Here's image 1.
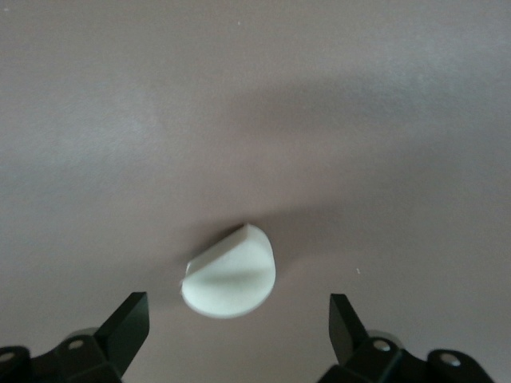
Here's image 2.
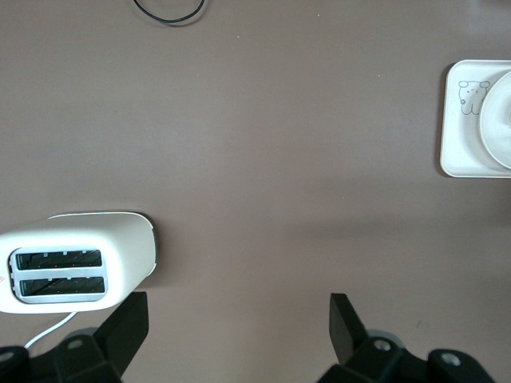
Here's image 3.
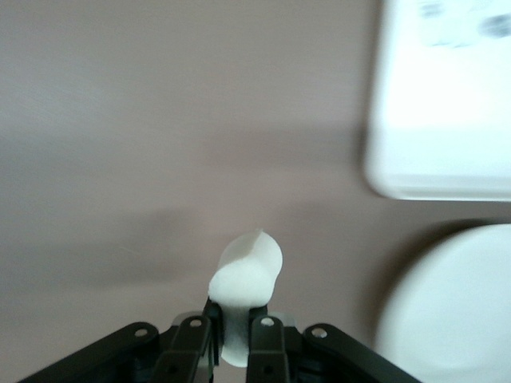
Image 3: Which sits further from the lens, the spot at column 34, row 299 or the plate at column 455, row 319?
the plate at column 455, row 319
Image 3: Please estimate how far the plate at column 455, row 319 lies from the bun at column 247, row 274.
~28.3 cm
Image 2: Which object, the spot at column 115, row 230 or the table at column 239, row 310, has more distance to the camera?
the table at column 239, row 310
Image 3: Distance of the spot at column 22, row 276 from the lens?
~23.5 cm
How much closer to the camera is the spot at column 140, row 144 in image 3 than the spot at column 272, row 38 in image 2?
35.5 cm
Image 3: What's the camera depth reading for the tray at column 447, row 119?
~26.0 cm
